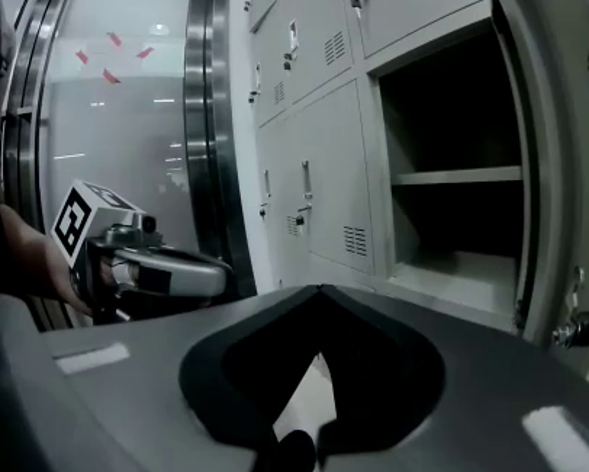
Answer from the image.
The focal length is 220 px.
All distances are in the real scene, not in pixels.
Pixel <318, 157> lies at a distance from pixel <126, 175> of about 86.8 cm.
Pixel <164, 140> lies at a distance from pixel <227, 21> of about 61.0 cm.
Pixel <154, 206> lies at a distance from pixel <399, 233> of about 98.1 cm.
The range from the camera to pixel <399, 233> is 44.5 cm.
